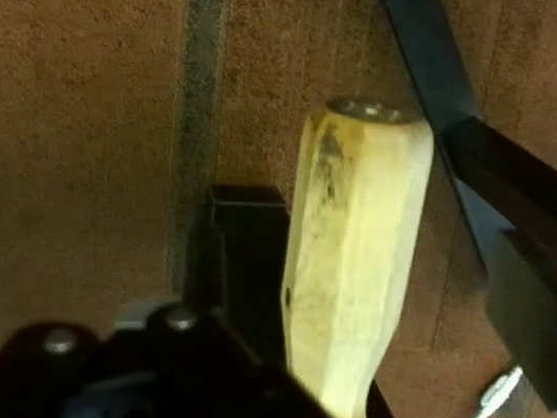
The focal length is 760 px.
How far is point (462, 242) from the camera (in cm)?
121.2
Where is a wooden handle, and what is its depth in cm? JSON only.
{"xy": [365, 148], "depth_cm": 20.0}
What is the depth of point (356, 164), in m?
0.202
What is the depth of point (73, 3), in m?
1.000
